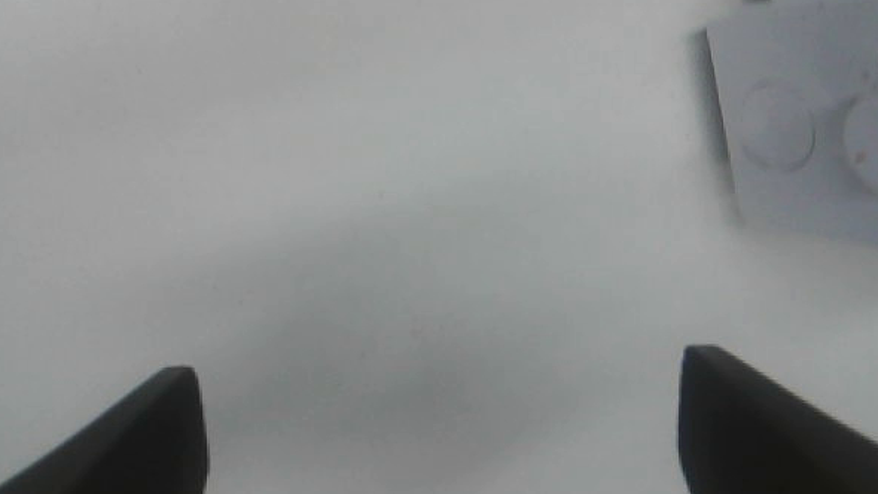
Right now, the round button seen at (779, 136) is 21.7 cm from the gripper tips.
